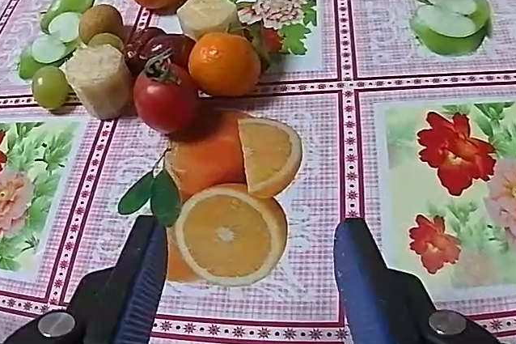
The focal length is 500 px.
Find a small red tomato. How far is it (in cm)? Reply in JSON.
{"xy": [163, 90], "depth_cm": 22.3}
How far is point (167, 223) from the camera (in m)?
0.211
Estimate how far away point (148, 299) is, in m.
0.094
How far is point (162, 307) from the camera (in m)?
0.184
